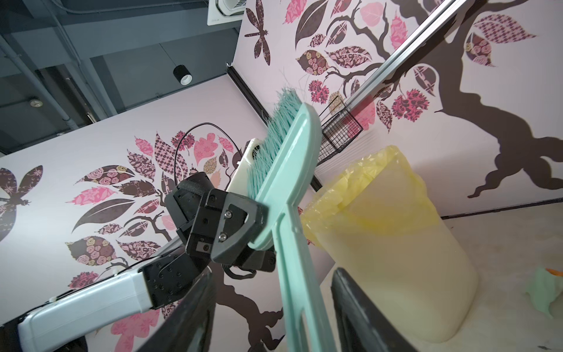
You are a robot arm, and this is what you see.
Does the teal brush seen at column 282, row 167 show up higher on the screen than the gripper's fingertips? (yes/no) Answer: Yes.
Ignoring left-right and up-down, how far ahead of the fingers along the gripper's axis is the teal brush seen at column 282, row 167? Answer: It's 7.9 centimeters.
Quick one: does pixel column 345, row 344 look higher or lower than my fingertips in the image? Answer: Pixel column 345, row 344 is lower in the image.
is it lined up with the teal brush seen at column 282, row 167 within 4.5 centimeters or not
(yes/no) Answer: Yes.
